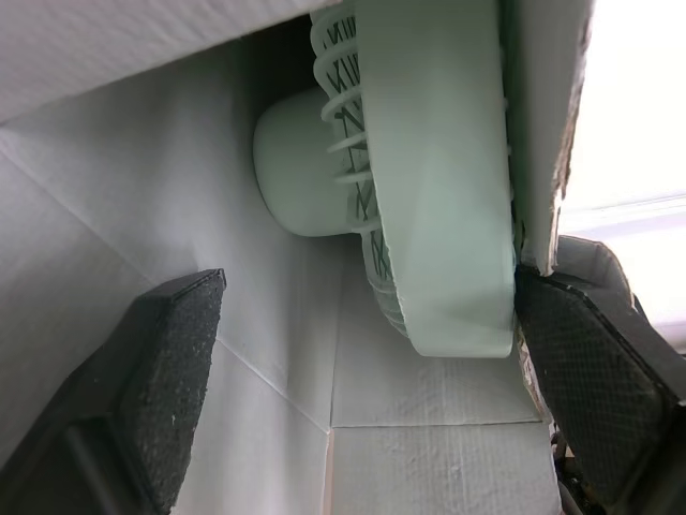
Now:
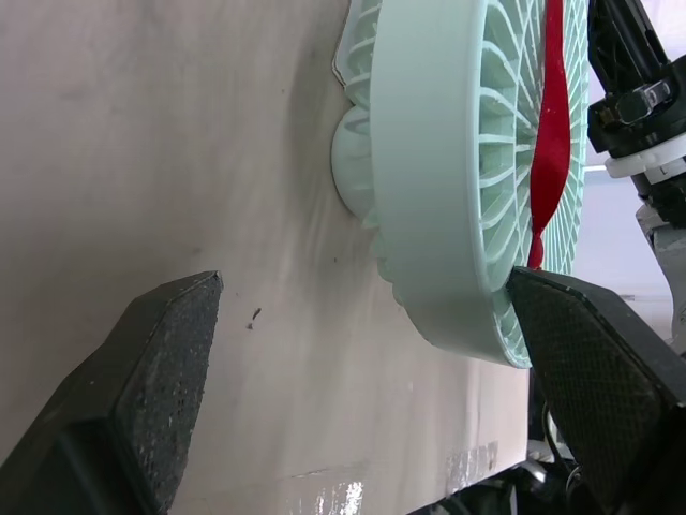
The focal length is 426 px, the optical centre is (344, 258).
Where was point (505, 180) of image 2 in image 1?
moved
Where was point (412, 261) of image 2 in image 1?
moved
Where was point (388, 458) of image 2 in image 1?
out of view
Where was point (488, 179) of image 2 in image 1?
moved
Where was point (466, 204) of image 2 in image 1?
moved
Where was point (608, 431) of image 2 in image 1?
on the gripper
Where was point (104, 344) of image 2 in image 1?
on the gripper
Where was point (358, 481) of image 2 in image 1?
out of view
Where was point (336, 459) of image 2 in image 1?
out of view
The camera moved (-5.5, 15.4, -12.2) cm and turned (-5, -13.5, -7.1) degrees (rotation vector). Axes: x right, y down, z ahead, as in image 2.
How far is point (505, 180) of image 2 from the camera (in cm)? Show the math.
In image 1: it moved, so can't triangulate
Depth by eye ≈ 9.5 cm
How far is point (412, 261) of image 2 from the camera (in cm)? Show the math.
In image 1: it moved, so can't triangulate
Depth by eye ≈ 9.2 cm
